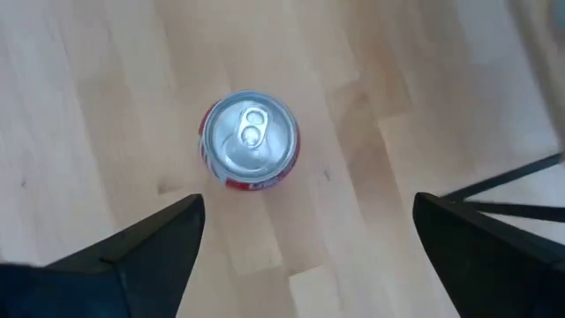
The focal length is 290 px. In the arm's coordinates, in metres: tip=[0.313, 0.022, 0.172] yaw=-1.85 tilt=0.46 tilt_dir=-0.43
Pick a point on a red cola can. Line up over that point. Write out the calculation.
Red cola can: at (250, 135)
Going straight down, the gripper lands at: (279, 192)
Error right in the picture: about -0.024 m
Error up in the picture: about 0.036 m
Picture right, in the arm's axes = (cos(yaw), sin(yaw)) = (cos(-1.85), sin(-1.85)) = (-0.276, -0.961)
Picture up, in the arm's axes = (-sin(yaw), cos(yaw)) = (0.961, -0.276)
Move = error right * picture right + error up * picture up = -0.024 * (-0.276, -0.961) + 0.036 * (0.961, -0.276) = (0.041, 0.013) m
New position = tip + move = (0.313, 0.022) + (0.041, 0.013) = (0.354, 0.035) m
Length of the move = sqrt(0.041^2 + 0.013^2) = 0.043 m
Lined up before the move (within 0.02 m)? 0.043 >= 0.02, so no
